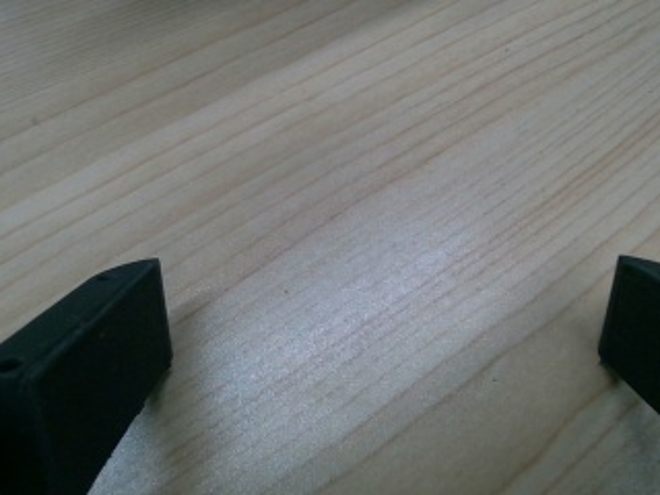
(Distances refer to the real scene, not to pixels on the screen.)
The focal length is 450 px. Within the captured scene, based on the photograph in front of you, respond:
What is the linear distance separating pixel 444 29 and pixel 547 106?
0.177ft

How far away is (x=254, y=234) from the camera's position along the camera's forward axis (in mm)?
140

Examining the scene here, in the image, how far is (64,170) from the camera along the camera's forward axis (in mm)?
153

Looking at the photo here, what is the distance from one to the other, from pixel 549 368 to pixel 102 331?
0.108 metres

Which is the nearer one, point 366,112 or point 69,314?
point 69,314

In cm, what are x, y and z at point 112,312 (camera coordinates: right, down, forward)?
(-3.6, 1.1, 7.3)

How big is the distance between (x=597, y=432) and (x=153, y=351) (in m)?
0.108

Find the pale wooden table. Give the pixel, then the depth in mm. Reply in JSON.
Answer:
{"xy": [343, 155], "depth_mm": 153}

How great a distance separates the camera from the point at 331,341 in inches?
4.86

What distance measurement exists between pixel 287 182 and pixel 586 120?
0.109 metres

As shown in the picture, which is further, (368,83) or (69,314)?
(368,83)

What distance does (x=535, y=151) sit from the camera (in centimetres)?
15.2

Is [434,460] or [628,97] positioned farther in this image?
[628,97]

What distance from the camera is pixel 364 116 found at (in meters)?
0.161

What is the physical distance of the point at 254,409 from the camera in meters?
0.116

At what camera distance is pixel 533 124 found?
158mm

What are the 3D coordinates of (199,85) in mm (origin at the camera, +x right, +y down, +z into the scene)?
(-50, -62, 170)

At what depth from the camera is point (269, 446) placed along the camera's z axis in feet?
0.366
